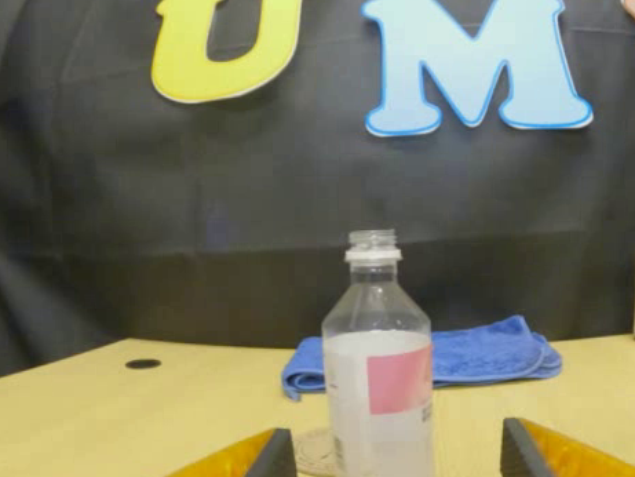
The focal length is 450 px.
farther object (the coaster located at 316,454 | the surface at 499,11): The surface at 499,11.
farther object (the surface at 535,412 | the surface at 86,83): The surface at 86,83.
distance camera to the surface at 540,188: 0.587 meters.
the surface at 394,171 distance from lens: 0.640 meters.
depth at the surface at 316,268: 0.675 meters.
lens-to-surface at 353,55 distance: 0.666 meters.
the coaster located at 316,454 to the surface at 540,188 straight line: 0.515 meters.
